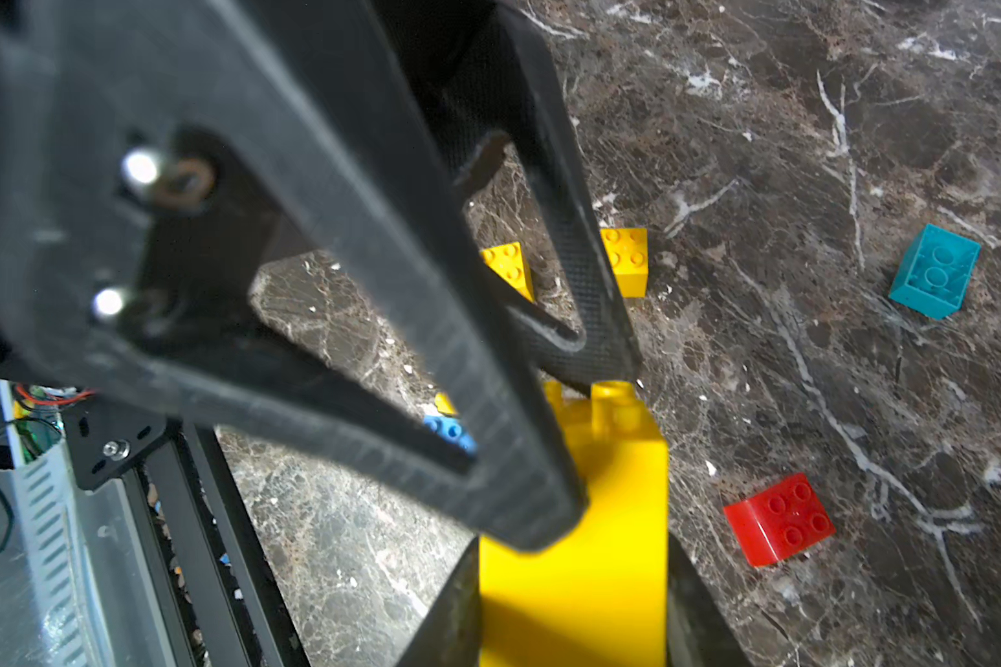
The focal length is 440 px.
Operator: How long do you think the blue brick at [935, 268] is?
Robot: 2.1 in
Operator: how far between the blue brick at [935, 268] and the yellow lego brick at [573, 602]
Robot: 12.5 in
